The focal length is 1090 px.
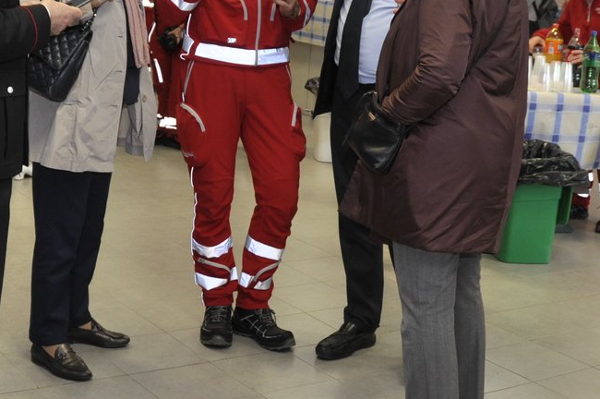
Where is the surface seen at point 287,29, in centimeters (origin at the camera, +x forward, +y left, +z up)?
(383, 4, 60)

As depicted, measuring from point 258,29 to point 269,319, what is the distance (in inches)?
41.2

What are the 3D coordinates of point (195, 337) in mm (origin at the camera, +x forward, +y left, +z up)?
(4012, 381, -496)

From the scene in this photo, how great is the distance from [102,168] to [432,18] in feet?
3.85

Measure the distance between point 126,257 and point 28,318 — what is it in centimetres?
88

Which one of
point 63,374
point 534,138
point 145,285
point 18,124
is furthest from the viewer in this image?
point 534,138

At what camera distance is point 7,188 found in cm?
278

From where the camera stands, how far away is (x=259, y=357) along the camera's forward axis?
3.89m

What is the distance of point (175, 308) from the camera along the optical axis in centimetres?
431

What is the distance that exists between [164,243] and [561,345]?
6.29 feet

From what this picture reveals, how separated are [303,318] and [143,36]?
139 cm

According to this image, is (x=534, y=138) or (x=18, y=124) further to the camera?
(x=534, y=138)

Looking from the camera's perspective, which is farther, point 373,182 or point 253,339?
point 253,339

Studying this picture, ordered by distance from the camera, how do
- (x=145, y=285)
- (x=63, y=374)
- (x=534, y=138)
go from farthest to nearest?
(x=534, y=138) → (x=145, y=285) → (x=63, y=374)

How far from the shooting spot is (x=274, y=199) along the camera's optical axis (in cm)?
382

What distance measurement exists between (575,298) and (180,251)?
179 cm

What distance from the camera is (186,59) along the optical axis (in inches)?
151

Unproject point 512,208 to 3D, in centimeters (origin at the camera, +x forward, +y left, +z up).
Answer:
(527, -102, -4)

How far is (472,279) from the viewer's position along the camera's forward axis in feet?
10.3

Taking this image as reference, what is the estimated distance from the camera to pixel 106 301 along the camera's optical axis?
432 centimetres

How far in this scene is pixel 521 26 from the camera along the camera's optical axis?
2960 millimetres

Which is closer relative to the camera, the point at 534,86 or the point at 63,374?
the point at 63,374

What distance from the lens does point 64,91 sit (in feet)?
10.4
